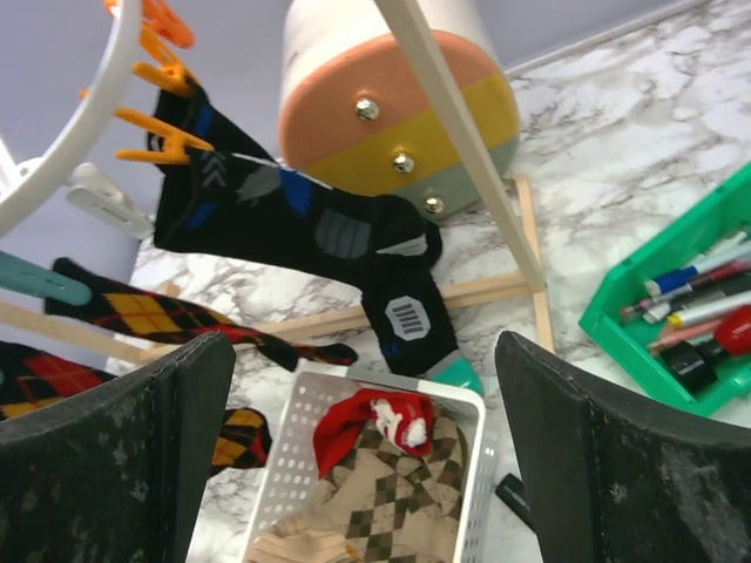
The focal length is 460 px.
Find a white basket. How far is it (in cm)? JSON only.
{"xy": [322, 386], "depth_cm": 50.8}
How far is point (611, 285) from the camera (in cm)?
37.8
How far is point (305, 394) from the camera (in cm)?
49.0
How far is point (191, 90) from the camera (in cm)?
31.5
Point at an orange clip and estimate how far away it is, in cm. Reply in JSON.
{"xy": [173, 153], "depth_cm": 28.3}
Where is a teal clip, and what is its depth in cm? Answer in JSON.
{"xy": [21, 276], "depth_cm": 25.8}
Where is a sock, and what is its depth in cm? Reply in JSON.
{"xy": [123, 310], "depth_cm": 29.9}
